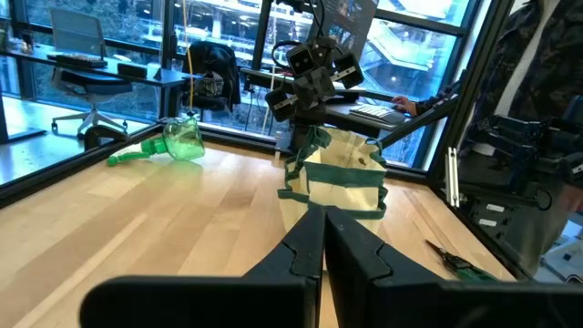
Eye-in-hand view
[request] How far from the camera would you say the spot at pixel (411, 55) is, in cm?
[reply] I'd say 335 centimetres.
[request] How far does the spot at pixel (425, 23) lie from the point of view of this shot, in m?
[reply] 3.26 metres.
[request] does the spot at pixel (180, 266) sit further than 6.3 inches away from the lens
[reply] Yes.
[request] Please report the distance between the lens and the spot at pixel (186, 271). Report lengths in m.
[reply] The spot at pixel (186, 271) sits about 0.33 metres away.
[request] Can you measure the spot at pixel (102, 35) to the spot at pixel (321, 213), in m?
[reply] Straight line: 3.73 metres.
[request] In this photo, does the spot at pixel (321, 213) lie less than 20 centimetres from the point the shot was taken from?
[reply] Yes.
